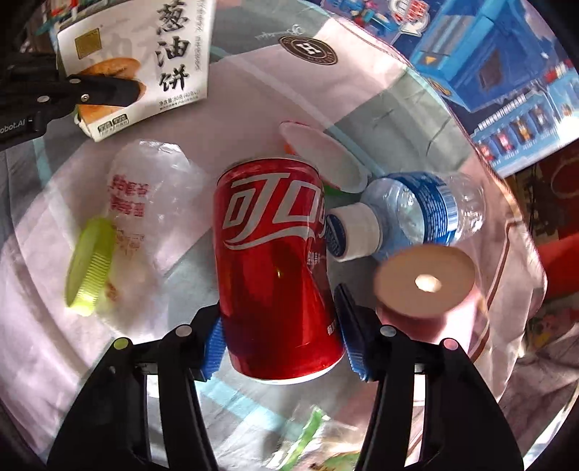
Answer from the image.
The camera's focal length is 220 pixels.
Prompt: The spot at pixel (157, 297) is it farther from camera than the spot at pixel (312, 156)? Reply YES or NO.
Response: NO.

Prompt: Estimate the camera's range to the red cola can at (274, 268). (in mm) No need to be exact. Leave out the unit.
Response: 78

Prompt: Guess how far the spot at pixel (276, 213) is from the lens. (in mm) No need to be exact. Leave out the unit.
Response: 82

